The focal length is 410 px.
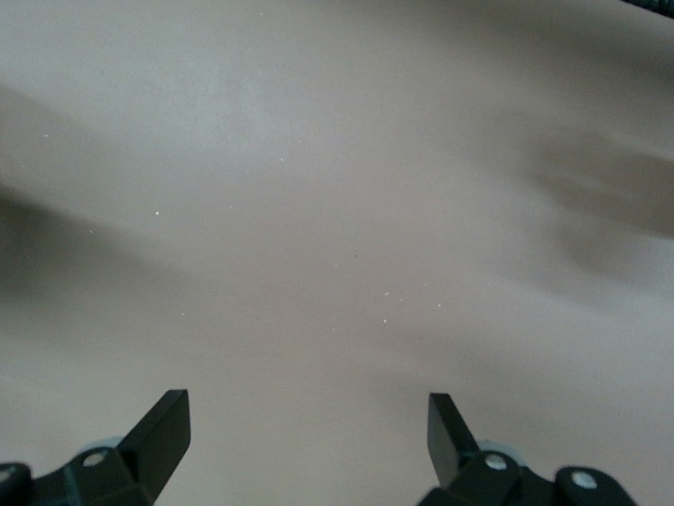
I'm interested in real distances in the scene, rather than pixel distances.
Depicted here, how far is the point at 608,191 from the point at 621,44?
0.183 metres

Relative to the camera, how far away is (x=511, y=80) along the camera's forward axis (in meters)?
0.523

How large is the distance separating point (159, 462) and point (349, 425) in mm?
509

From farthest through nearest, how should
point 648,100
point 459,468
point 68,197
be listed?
1. point 68,197
2. point 648,100
3. point 459,468

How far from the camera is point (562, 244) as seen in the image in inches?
21.43

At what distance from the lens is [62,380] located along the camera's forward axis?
0.612 metres

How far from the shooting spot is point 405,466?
1.957 feet

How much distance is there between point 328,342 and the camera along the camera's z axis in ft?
1.905

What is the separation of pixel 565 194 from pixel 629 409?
1.040ft

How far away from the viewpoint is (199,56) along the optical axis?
544mm

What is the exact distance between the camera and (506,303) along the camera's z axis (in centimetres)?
55.9

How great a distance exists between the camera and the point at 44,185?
577mm

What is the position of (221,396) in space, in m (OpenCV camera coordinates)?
(-0.174, 0.210, 0.600)

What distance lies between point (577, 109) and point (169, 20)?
0.551 meters

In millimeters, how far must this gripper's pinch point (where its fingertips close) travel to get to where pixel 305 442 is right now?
490

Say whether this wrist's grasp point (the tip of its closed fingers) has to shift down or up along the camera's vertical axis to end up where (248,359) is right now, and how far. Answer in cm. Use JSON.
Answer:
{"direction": "down", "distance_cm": 9.3}

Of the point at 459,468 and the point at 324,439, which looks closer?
the point at 459,468

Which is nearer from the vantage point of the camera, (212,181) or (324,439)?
(212,181)

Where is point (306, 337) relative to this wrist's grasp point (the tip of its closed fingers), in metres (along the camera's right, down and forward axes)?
(-0.036, 0.059, 0.418)

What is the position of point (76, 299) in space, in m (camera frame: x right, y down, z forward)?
(-0.388, 0.067, 0.595)

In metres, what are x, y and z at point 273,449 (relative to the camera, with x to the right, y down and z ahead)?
(-0.099, 0.291, 0.606)

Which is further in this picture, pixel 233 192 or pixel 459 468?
pixel 233 192

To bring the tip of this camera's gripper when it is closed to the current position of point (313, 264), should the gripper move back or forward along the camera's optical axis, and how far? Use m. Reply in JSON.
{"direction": "forward", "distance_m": 0.404}

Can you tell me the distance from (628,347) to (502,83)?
396 millimetres

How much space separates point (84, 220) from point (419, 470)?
0.607 metres

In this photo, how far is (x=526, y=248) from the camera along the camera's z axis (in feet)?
1.798

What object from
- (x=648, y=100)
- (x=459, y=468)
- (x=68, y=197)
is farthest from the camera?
(x=68, y=197)
